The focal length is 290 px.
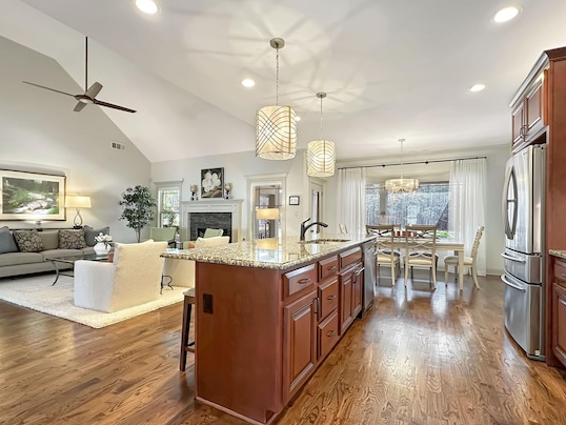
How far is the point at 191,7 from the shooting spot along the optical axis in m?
2.39

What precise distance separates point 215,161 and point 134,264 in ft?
14.9

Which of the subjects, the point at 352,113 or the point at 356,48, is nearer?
the point at 356,48

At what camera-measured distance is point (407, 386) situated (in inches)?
76.0

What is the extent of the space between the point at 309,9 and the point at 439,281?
4.98 m

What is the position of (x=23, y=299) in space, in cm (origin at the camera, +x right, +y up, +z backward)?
(-346, -116, -389)

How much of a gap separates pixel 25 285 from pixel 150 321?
3.07 metres

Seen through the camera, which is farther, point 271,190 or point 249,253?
point 271,190

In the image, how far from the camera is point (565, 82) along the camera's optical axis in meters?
2.21

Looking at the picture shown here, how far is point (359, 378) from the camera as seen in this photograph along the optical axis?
2042 mm

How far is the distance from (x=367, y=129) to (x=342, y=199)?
2285mm

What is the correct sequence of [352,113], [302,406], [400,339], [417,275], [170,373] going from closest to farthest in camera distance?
1. [302,406]
2. [170,373]
3. [400,339]
4. [352,113]
5. [417,275]

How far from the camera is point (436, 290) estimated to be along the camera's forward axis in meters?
4.52

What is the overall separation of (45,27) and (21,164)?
277 centimetres

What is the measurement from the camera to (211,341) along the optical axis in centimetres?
171

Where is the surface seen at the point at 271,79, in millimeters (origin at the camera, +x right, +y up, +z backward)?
(-127, 1586, -3515)

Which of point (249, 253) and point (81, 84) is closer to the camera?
point (249, 253)

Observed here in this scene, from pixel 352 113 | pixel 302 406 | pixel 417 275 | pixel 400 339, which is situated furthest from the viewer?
pixel 417 275

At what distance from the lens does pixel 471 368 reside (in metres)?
2.15

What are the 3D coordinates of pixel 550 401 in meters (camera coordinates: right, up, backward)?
(1.68, -1.19, -1.75)

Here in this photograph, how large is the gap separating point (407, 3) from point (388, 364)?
9.07 ft

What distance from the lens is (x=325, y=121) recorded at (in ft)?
15.6

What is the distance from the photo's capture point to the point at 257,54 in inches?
117
